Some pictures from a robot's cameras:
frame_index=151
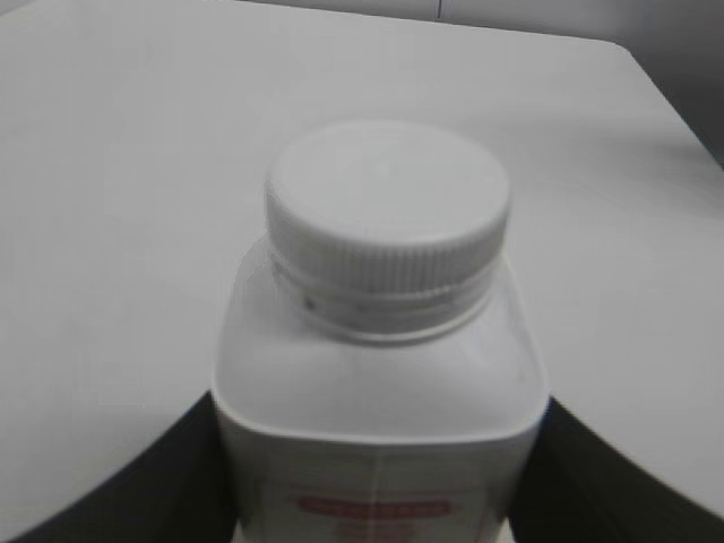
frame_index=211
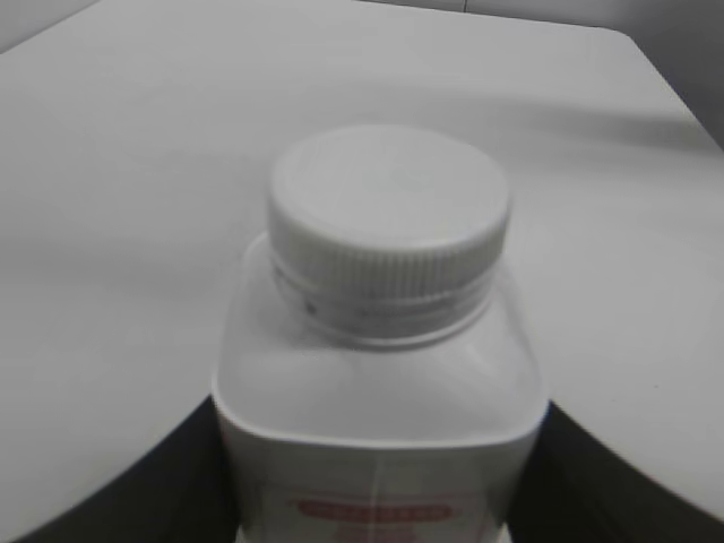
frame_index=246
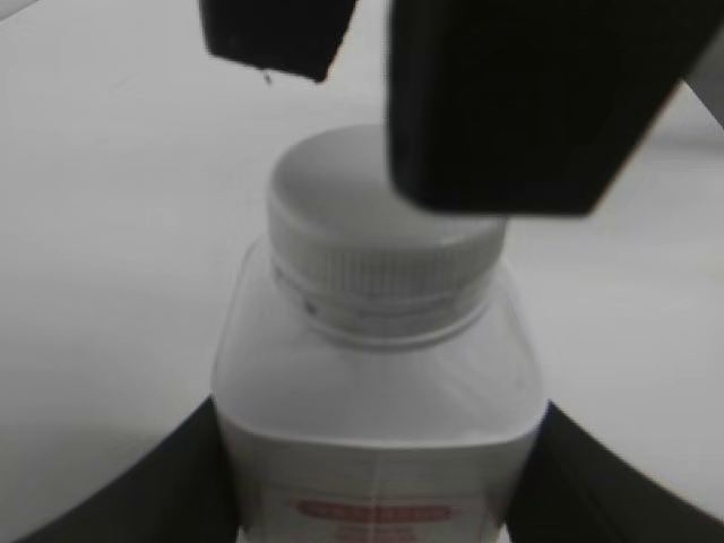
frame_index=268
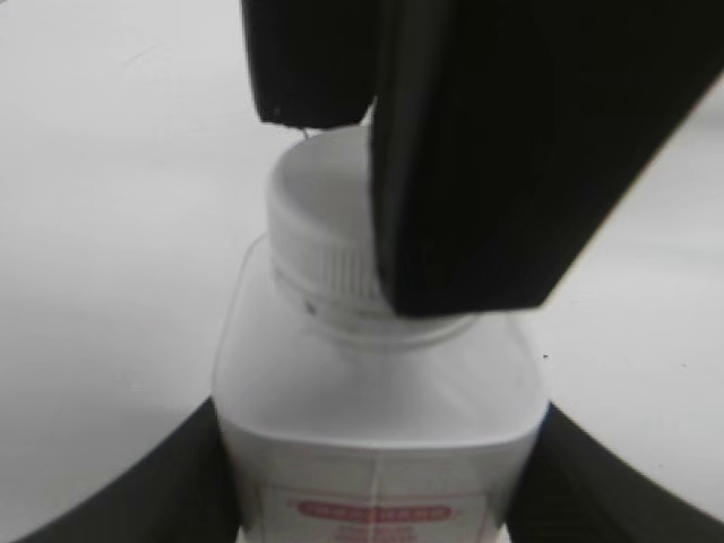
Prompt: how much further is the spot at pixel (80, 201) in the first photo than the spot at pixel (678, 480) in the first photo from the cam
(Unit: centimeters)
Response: 9.4

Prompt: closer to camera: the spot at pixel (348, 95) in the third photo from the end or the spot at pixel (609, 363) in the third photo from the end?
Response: spot at pixel (609, 363) in the third photo from the end

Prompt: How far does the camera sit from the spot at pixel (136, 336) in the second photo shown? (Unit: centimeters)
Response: 24.8

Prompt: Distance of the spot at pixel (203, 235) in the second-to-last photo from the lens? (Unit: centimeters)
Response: 29.0

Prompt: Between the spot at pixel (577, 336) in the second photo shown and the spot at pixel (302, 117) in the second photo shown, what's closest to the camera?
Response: spot at pixel (577, 336) in the second photo shown

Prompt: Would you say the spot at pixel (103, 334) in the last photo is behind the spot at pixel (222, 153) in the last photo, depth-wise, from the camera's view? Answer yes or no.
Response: no

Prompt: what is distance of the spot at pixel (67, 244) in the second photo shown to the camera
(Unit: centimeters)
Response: 29.2

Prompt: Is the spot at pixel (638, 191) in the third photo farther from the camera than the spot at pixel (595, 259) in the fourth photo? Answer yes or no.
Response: yes

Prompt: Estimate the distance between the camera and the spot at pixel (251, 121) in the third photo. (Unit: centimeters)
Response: 38.4

